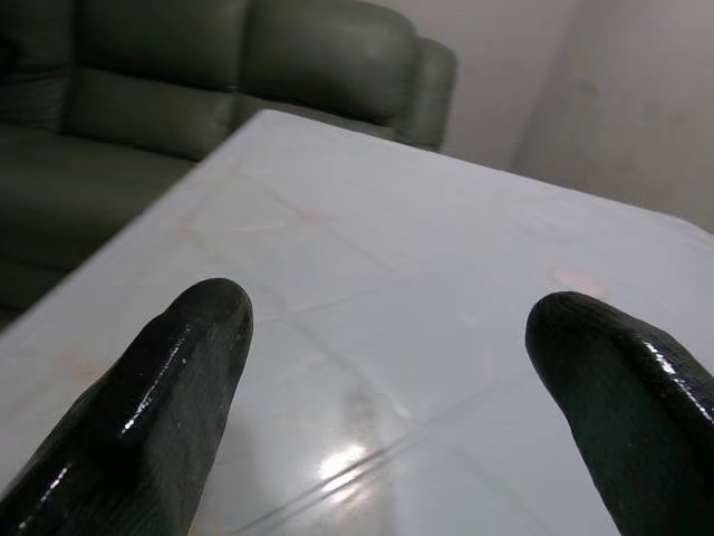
Input: distance camera the surface at (435,304)
Output: 13.7 in
Input: distance camera the surface at (363,232)
Output: 16.9 in
Input: distance camera the surface at (213,269)
Output: 12.3 in
Input: distance camera the surface at (211,338)
Output: 3.0 in
Input: distance camera the surface at (619,485)
Output: 2.9 in
